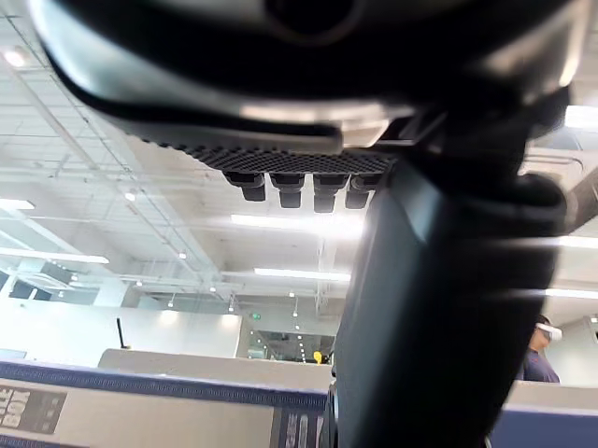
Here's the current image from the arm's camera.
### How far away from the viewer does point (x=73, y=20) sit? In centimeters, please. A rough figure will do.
I'd estimate 4 centimeters.

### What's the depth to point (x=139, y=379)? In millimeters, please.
Roughly 148 millimeters.

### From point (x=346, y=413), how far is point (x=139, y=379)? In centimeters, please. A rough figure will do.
Straight line: 14 centimeters.

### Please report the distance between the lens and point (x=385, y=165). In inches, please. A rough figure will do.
Point (x=385, y=165) sits about 3 inches away.

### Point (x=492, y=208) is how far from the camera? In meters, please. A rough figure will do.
0.04 meters, roughly.

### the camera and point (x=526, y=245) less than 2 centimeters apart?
no

